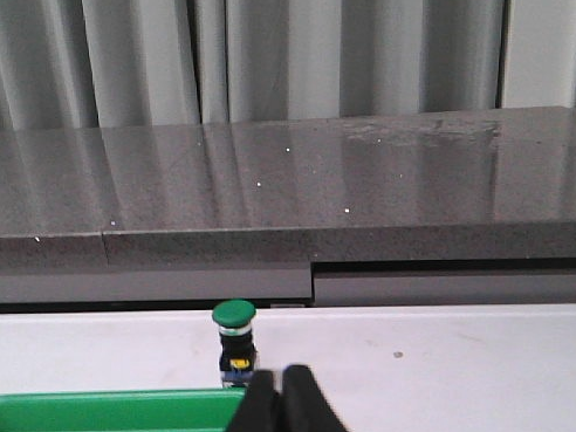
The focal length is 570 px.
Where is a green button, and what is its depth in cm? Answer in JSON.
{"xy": [234, 314], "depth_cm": 48.5}
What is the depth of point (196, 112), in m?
1.15
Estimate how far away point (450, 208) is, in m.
0.63
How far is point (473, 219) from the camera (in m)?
0.60
